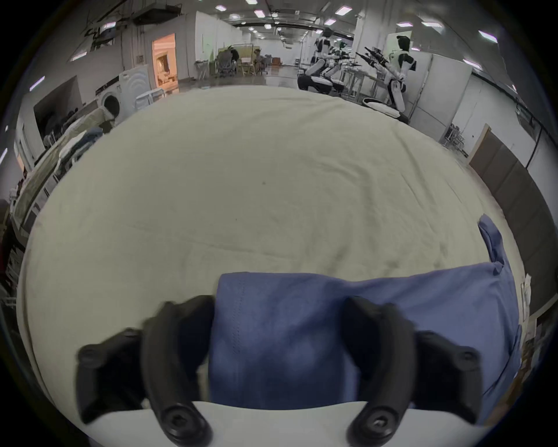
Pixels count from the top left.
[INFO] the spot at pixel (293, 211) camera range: 14.4 centimeters
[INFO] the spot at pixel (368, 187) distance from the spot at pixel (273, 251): 14.1 centimeters
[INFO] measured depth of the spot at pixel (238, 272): 10.8 centimeters
